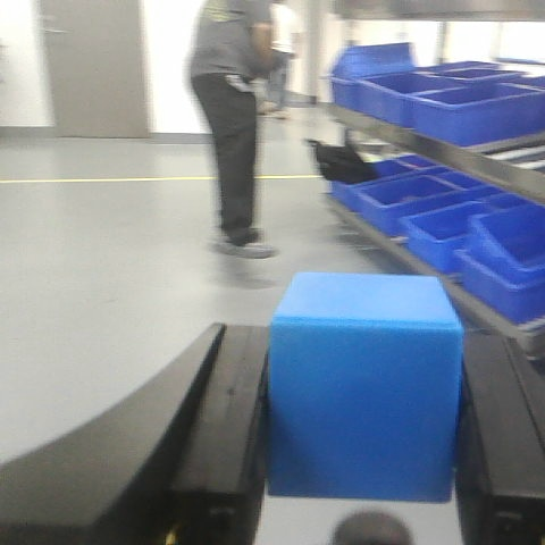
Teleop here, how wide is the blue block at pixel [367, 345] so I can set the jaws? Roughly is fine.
3 cm.

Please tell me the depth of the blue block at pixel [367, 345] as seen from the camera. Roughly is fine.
10 cm.

